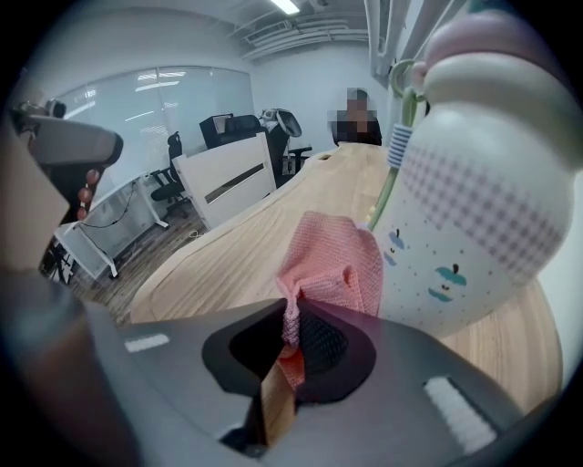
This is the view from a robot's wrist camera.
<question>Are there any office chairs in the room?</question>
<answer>Yes, there are office chairs in the background.</answer>
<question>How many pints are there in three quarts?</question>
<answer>There are six pints in three quarts.</answer>
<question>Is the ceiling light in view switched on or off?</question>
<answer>Switched on</answer>
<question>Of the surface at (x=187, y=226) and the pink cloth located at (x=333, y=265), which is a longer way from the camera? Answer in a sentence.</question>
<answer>That would be the surface at (x=187, y=226).</answer>
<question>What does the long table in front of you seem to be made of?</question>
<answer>Light-coloured wood</answer>
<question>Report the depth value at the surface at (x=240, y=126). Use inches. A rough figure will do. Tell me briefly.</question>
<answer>Roughly 41 inches from the viewpoint.</answer>
